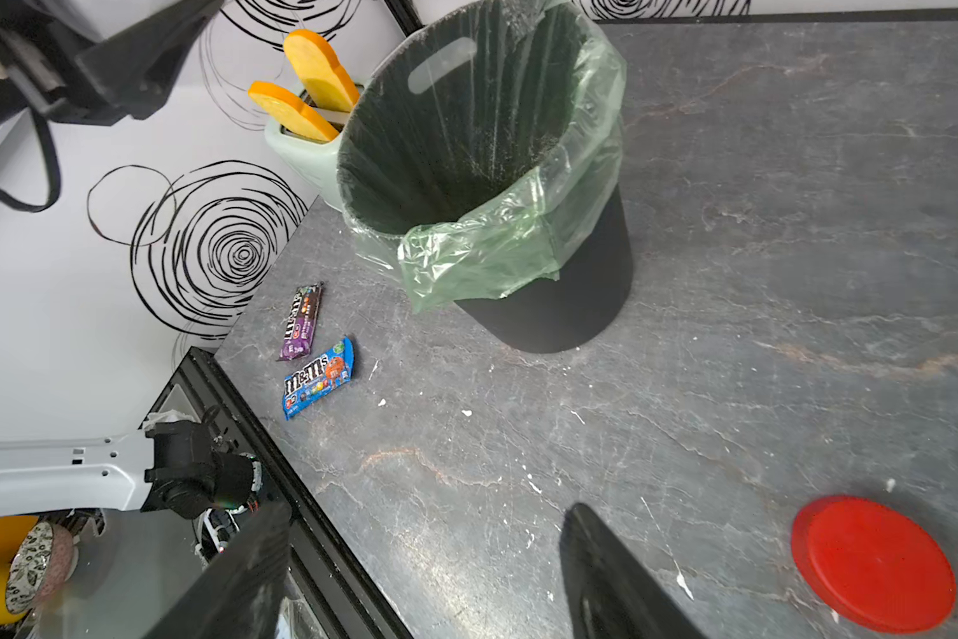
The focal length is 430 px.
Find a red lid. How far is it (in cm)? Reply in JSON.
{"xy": [871, 562], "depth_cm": 26.1}
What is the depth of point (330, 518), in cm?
50.0
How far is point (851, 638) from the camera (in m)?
0.27
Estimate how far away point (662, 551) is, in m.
0.34
